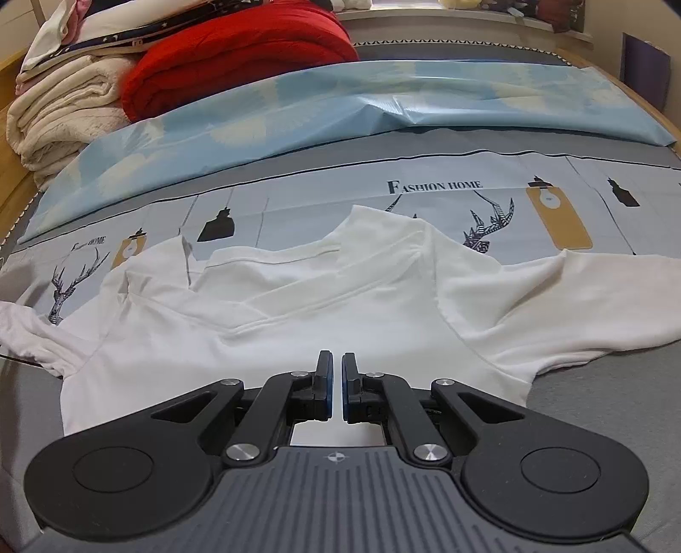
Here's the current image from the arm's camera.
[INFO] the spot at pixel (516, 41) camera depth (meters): 0.79
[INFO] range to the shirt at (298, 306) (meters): 0.32
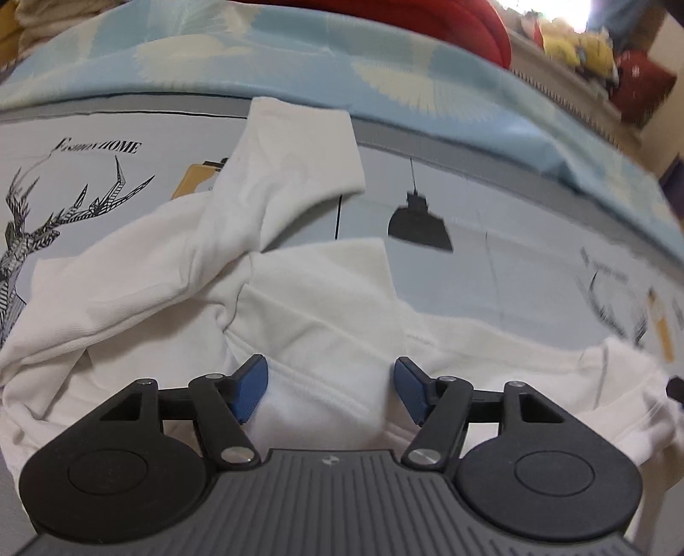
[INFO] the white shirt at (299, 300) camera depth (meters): 0.17
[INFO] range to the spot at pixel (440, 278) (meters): 0.23
